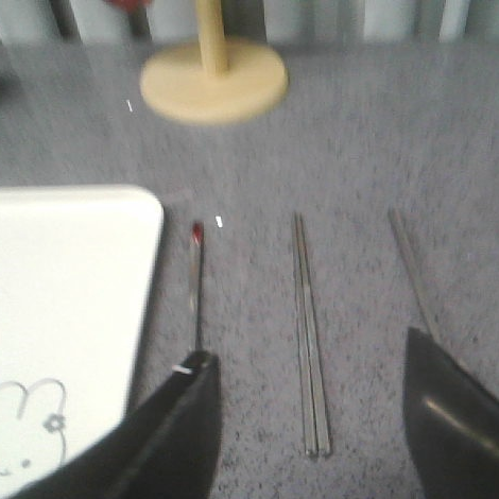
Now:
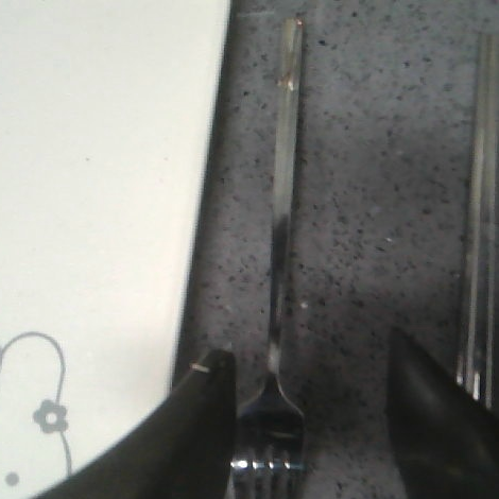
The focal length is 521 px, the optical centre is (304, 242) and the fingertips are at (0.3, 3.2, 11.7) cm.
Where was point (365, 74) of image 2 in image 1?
[236, 238]
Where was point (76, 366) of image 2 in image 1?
[72, 393]
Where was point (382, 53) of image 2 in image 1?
[244, 229]
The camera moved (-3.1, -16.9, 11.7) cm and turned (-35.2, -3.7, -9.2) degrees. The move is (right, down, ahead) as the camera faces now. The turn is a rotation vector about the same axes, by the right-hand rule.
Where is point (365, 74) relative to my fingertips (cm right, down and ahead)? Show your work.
In image 1: (236, 238)
Lens distortion: small
Corrected for the turn = (236, 238) rotated by (35.2, 3.7, 9.2) degrees = (291, -140)
Disparity in y = -140 - 74 = -214 px
Pixels from centre = -140 - 242 = -382 px
Depth = (focal length × move down - pixels from centre × move ahead) / disparity = (521 × (-16.9) - (-382) × 11.7) / (-214) = (-8804.9 - (-4469.4)) / (-214) = -4335.5 / (-214) = 20.3 cm
Right of the camera = (x - centre x) × depth / focal length = (365 - 304) × 20.3 / 521 = 2.4 cm
Down from the camera = (y - centre y) × depth / focal length = (74 - 242) × 20.3 / 521 = -6.5 cm
From the fingertips = (right, down, depth) - fingertips = (2.4, -6.5, 20.3) - (0.3, 3.2, 11.7) = (2.1, -9.7, 8.6) cm
If I closed now, would that point be between the fingertips? no
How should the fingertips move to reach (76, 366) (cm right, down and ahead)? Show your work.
In image 1: (72, 393)
Lens distortion: small
Corrected for the turn = (72, 393) rotated by (35.2, 3.7, 9.2) degrees = (110, 26)
Disparity in y = 26 - 366 = -340 px
Pixels from centre = 26 - 242 = -216 px
Depth = (focal length × move down - pixels from centre × move ahead) / disparity = (521 × (-16.9) - (-216) × 11.7) / (-340) = (-8804.9 - (-2527.2)) / (-340) = -6277.7 / (-340) = 18.5 cm
Right of the camera = (x - centre x) × depth / focal length = (76 - 304) × 18.5 / 521 = -8.1 cm
Down from the camera = (y - centre y) × depth / focal length = (366 - 242) × 18.5 / 521 = 4.4 cm
From the fingertips = (right, down, depth) - fingertips = (-8.1, 4.4, 18.5) - (0.3, 3.2, 11.7) = (-8.4, 1.2, 6.8) cm
If I closed now, would that point be between the fingertips? no
